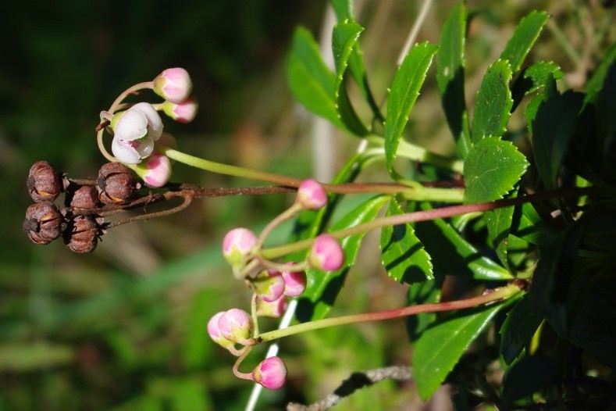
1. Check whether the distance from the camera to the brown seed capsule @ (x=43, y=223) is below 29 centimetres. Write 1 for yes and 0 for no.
1
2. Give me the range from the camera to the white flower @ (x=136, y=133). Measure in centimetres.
17.0 centimetres
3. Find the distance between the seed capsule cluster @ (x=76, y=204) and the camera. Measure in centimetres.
17.5 centimetres
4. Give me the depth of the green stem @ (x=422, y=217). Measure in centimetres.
17.6 centimetres
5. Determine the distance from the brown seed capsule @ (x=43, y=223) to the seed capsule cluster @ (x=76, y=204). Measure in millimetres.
7 millimetres
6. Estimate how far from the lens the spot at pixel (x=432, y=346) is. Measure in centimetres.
19.7 centimetres
